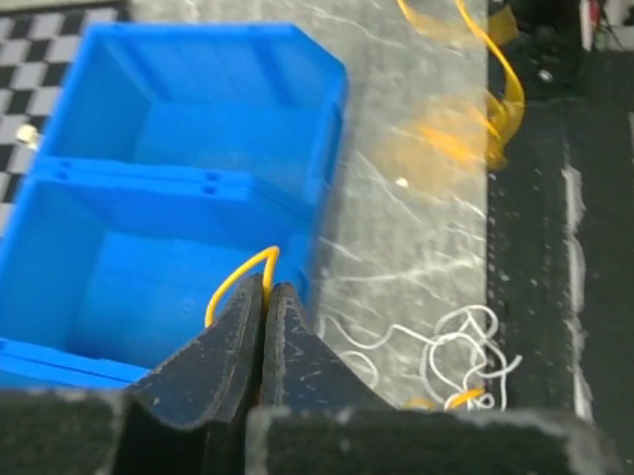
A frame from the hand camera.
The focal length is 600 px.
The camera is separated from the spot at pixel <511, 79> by 21 inches.
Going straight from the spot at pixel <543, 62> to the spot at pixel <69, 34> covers 20 inches.
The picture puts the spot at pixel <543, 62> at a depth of 21 inches.
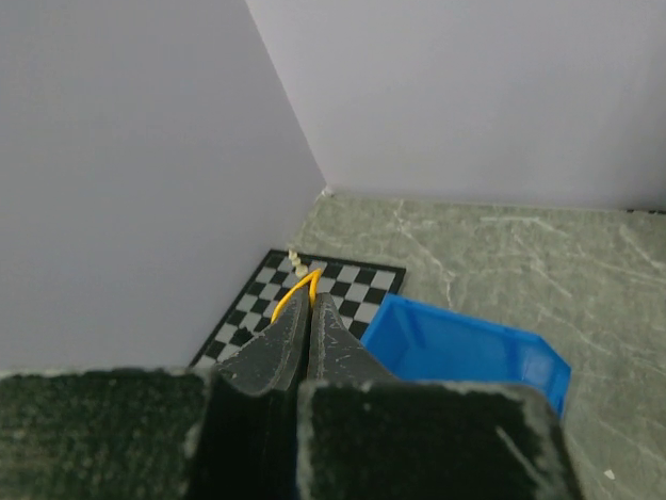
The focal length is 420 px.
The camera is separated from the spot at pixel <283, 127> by 35 inches.
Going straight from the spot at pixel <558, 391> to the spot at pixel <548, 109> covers 17 inches.
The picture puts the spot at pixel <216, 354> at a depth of 29 inches.
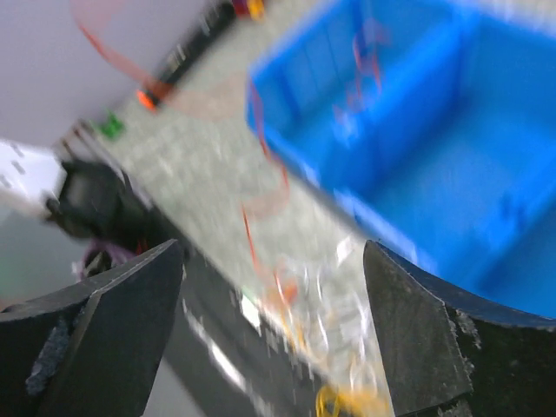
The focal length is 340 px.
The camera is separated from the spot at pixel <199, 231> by 18 inches.
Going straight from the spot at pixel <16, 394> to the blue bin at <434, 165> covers 17 inches.
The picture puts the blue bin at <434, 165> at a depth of 16 inches.
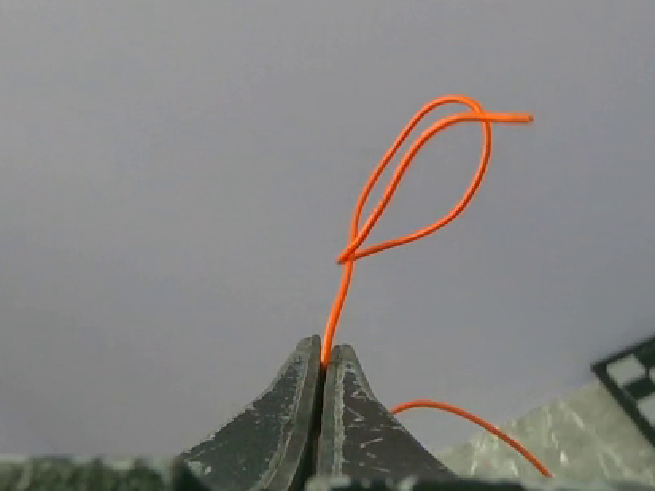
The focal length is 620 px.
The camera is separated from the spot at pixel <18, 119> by 23 inches.
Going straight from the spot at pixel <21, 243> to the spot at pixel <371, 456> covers 25 inches.
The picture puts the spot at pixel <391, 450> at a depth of 3 inches.
